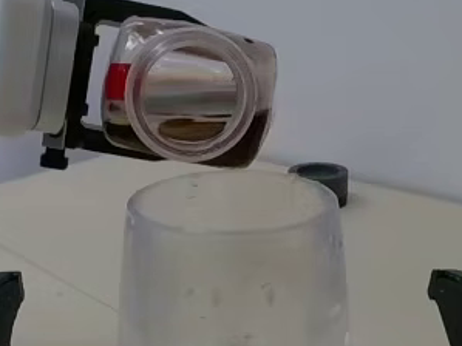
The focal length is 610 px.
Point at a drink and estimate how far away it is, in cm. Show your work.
Location: (189, 147)
Edge pixels: (107, 73), (272, 108)
Size in the image = sqrt((272 - 107)^2 + (108 - 73)^2) = 169 px
True size ≈ 5.3 cm
Depth = focal length * true size / size in the image = 610 * 5.3 / 169 = 19.1 cm
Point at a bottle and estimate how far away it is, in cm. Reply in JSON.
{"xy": [192, 93], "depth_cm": 18.7}
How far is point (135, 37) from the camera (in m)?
0.188
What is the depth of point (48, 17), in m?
0.198
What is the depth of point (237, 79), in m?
0.185
